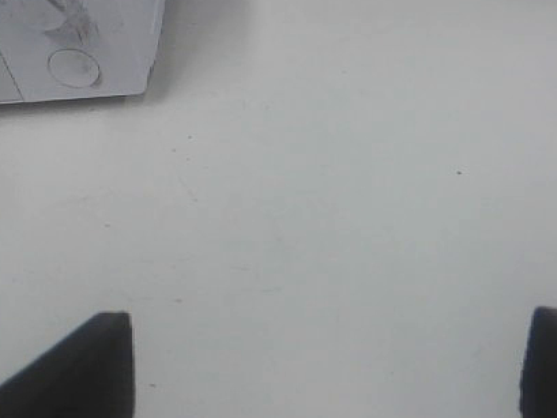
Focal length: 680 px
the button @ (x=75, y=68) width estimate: 3cm
